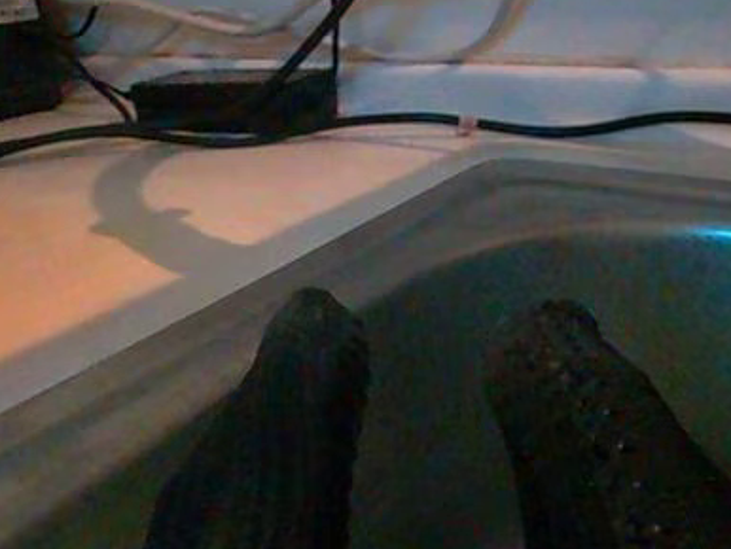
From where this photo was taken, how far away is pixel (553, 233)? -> Maybe 0.306 metres.
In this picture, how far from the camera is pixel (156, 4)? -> 0.550 metres from the camera.
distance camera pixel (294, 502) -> It's roughly 0.065 metres from the lens.
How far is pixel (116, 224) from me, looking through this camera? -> The camera is 0.348 metres from pixel (116, 224).
